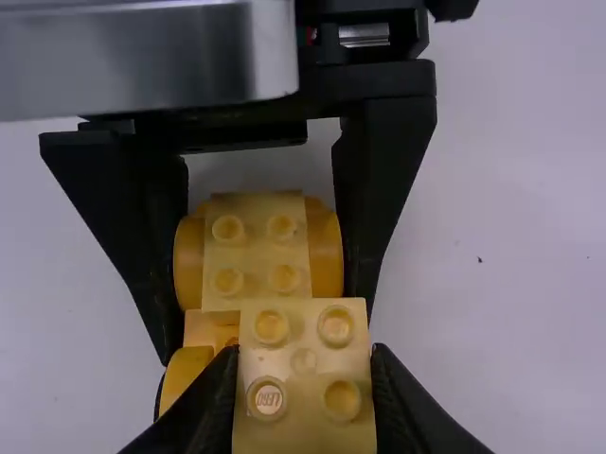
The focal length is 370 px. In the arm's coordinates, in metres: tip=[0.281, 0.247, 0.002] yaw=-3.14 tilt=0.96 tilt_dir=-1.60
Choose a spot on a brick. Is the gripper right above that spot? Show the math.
Brick: at (303, 364)
Where the gripper would land: (306, 367)
Error right in the image: about -0.001 m
Error up in the image: about 0.000 m
Image right, in the arm's axes = (cos(yaw), sin(yaw)) = (cos(-3.14), sin(-3.14)) = (-1.000, -0.002)
Image up, in the arm's axes = (-sin(yaw), cos(yaw)) = (0.002, -1.000)
Move = error right * image right + error up * image up = -0.001 * (-1.000, -0.002) + 0.000 * (0.002, -1.000) = (0.001, 0.000) m
Goal = tip + move = (0.281, 0.247) + (0.001, 0.000) = (0.282, 0.247) m
Distance to move = sqrt(0.001^2 + 0.000^2) = 0.001 m
Lined up (within 0.02 m)? 0.001 < 0.02, so yes
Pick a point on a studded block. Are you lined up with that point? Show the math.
Studded block: at (257, 249)
Where the gripper would land: (306, 367)
Error right in the image: about -0.015 m
Error up in the image: about 0.035 m
Image right, in the arm's axes = (cos(yaw), sin(yaw)) = (cos(-3.14), sin(-3.14)) = (-1.000, -0.002)
Image up, in the arm's axes = (-sin(yaw), cos(yaw)) = (0.002, -1.000)
Move = error right * image right + error up * image up = -0.015 * (-1.000, -0.002) + 0.035 * (0.002, -1.000) = (0.015, -0.035) m
Goal = tip + move = (0.281, 0.247) + (0.015, -0.035) = (0.296, 0.212) m
Distance to move = sqrt(0.015^2 + (-0.035)^2) = 0.038 m
Lined up (within 0.02 m)? 0.038 >= 0.02, so no
